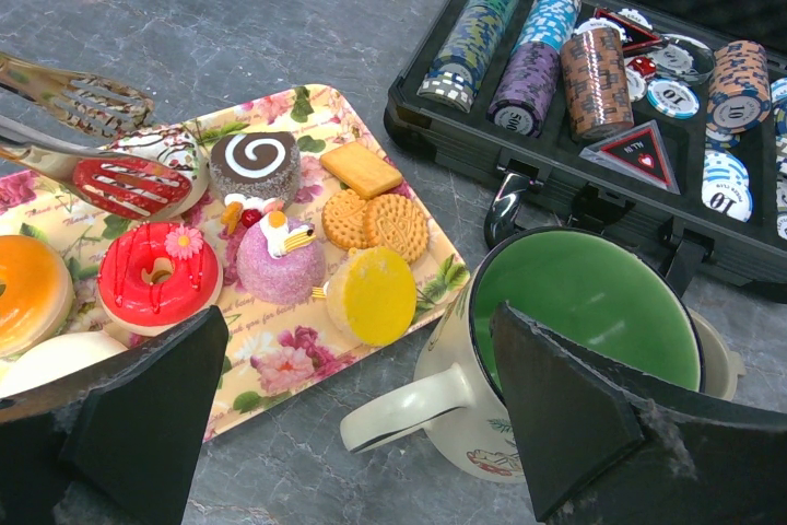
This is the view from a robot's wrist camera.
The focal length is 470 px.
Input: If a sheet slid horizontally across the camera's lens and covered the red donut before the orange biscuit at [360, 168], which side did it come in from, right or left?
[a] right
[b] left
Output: [b] left
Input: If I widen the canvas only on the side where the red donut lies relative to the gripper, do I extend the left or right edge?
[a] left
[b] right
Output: [a] left
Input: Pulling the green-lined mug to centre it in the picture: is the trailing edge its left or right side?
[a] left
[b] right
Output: [b] right
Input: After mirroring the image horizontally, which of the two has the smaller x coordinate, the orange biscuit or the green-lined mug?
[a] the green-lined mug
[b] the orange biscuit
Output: [a] the green-lined mug
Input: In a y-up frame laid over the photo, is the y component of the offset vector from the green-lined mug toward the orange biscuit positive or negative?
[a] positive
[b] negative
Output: [a] positive
